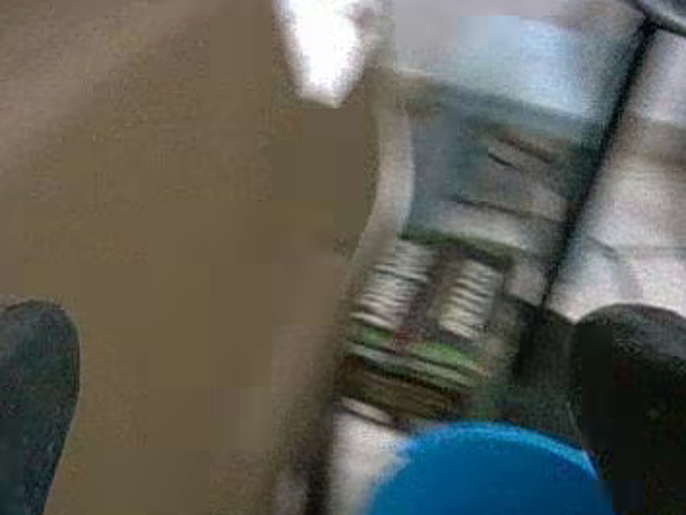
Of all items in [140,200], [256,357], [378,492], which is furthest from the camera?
[378,492]

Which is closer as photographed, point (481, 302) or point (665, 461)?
point (665, 461)

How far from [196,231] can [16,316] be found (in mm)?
174

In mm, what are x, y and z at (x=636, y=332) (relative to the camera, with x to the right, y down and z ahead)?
(33, 8, 91)

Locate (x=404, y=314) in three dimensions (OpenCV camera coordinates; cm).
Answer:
(7.0, 6.7, 92.9)

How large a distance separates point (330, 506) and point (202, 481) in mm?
594

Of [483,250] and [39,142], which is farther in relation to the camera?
[483,250]

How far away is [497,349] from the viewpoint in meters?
0.908

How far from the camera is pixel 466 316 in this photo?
934mm

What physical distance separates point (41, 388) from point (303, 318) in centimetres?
26.2

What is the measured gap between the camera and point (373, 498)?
0.664m

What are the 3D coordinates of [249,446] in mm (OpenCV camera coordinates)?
(-37, 74, 302)

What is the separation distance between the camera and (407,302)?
0.942 metres

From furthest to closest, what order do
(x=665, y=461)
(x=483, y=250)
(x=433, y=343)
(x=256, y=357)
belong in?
(x=483, y=250) > (x=433, y=343) > (x=256, y=357) > (x=665, y=461)

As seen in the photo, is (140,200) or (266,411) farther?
(266,411)

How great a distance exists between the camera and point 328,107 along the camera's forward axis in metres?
0.358

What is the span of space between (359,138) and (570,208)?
556 mm

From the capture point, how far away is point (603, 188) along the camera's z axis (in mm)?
872

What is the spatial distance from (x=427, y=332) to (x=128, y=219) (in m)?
0.712

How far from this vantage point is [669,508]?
0.080 metres

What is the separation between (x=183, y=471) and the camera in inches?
10.11

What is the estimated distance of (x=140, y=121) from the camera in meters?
0.229

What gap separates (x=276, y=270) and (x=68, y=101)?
0.132 meters
